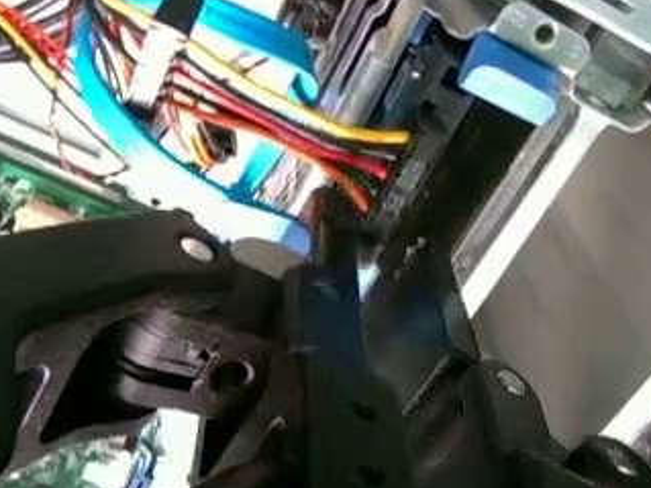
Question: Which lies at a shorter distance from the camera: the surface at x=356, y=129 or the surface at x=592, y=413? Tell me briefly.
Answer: The surface at x=356, y=129 sits closer.

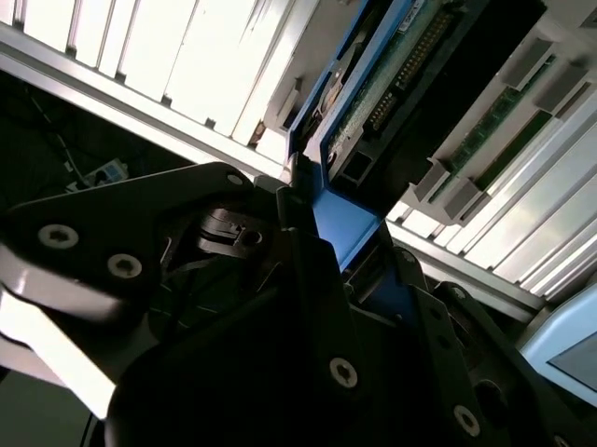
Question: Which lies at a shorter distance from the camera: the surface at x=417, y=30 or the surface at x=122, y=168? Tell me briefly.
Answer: The surface at x=417, y=30 sits closer.

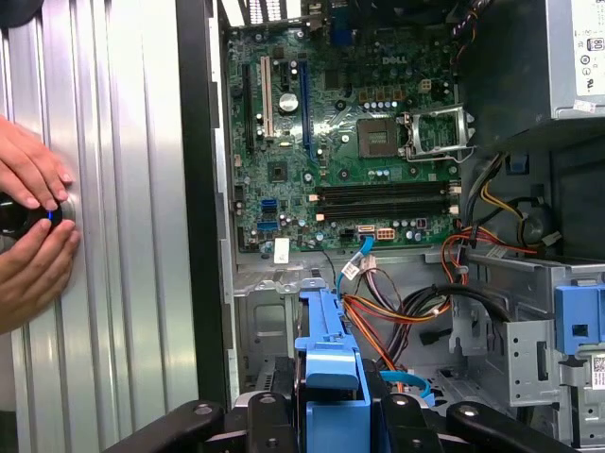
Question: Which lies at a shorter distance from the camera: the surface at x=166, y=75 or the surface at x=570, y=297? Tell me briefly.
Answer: The surface at x=570, y=297 sits closer.

